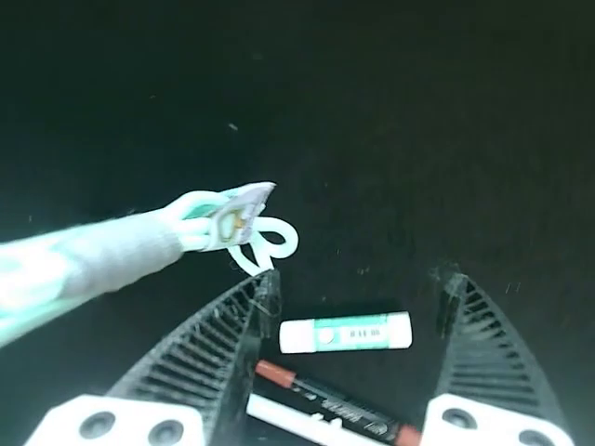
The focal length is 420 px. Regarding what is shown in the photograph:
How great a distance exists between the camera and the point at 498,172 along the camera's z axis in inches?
10.93

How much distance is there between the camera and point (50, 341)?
0.299 metres

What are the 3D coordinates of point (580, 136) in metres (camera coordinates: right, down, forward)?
(0.179, -0.057, 0.276)

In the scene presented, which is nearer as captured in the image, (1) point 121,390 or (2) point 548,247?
(1) point 121,390

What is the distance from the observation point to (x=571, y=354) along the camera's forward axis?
0.262 meters

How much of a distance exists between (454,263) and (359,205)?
72 millimetres

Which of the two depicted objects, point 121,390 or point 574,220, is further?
point 574,220

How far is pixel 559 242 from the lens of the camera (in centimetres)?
27.0

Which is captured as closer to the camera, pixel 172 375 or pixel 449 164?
pixel 172 375

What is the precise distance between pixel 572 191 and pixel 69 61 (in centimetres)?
36.3

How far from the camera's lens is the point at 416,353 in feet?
0.896

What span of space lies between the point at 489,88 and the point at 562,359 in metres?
0.180

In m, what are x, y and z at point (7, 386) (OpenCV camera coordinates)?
(-0.216, 0.118, 0.300)

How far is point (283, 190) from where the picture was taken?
287 millimetres

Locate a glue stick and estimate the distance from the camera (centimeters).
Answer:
[343, 333], 27.2 centimeters

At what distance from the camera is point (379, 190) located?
283 millimetres

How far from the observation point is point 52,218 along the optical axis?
0.304 m

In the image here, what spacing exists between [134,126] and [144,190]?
1.83 inches
